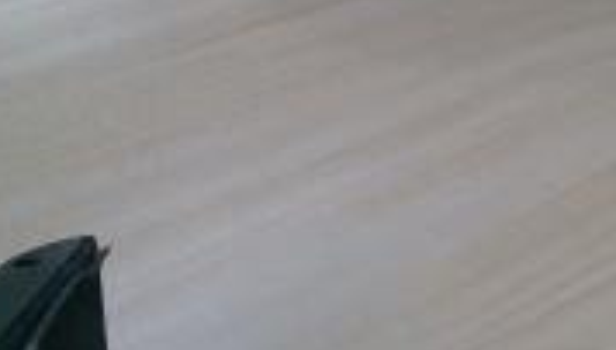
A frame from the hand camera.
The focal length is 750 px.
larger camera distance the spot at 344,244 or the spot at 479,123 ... the spot at 479,123
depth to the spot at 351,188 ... 7.4 in
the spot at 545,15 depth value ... 10.0 in
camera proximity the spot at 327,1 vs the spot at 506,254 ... the spot at 506,254
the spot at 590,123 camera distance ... 9.0 in
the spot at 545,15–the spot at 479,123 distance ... 2.4 in
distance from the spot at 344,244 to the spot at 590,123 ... 3.8 in
